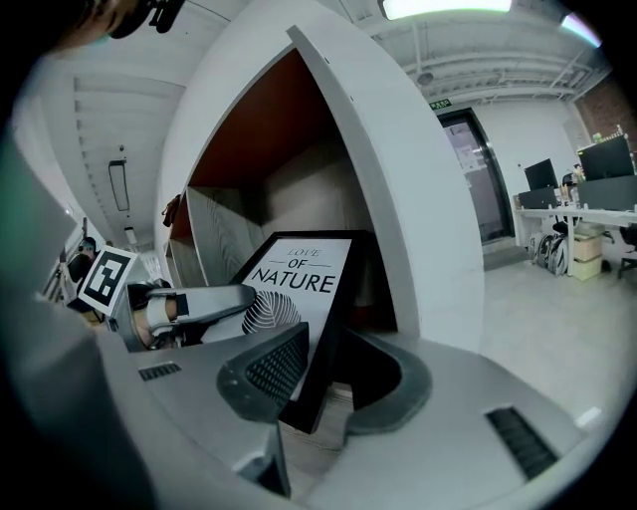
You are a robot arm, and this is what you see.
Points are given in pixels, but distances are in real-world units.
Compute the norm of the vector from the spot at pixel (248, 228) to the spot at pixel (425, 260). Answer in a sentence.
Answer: The distance from the spot at pixel (248, 228) to the spot at pixel (425, 260) is 0.304 m.
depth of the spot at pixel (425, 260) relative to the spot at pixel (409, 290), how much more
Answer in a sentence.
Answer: Relative to the camera, the spot at pixel (425, 260) is deeper than the spot at pixel (409, 290) by 0.105 m.
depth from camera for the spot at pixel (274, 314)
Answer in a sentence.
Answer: The distance from the camera to the spot at pixel (274, 314) comes out to 0.137 m.
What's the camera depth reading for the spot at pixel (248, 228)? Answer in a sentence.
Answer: The z-distance from the camera to the spot at pixel (248, 228) is 0.279 m.
